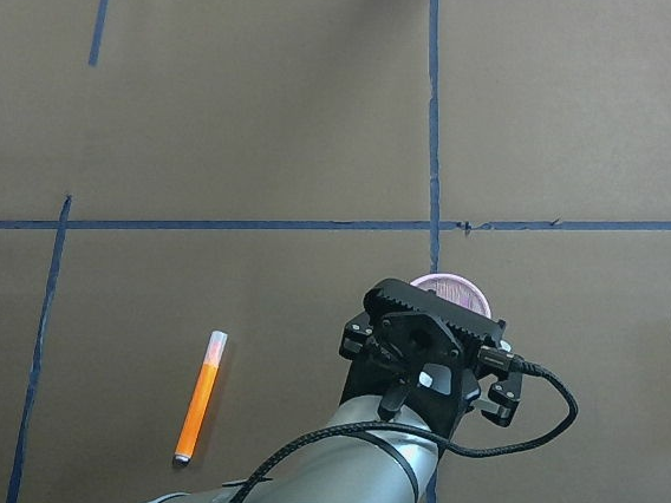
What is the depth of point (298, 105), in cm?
94.6
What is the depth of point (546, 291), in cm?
87.1
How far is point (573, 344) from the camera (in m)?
0.85
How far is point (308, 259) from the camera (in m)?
0.88
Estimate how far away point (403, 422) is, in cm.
50.7
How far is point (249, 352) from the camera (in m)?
0.85
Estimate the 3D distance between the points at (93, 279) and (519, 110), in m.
0.50
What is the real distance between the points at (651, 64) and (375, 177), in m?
0.36
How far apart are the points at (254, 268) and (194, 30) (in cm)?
32.6
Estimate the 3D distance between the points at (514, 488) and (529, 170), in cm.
35.6
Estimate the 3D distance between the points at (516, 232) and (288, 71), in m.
0.34
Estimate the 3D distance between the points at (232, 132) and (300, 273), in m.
0.19
